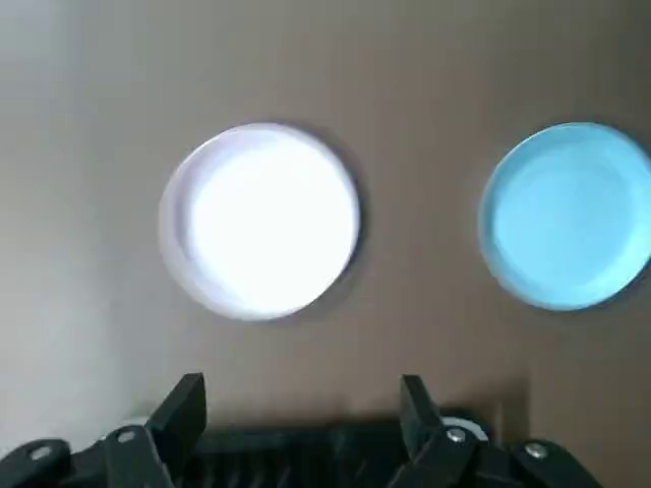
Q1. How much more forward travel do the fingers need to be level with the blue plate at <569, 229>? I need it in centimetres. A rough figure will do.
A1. I'd say 27 centimetres.

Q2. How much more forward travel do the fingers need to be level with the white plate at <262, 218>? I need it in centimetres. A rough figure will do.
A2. I'd say 25 centimetres.

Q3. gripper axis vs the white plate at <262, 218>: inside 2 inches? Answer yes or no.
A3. no

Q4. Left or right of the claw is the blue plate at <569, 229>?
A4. The blue plate at <569, 229>? right.

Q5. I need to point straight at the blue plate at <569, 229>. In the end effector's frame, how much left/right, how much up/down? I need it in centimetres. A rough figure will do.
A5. The gripper should go 26 centimetres to the right and 4 centimetres up.

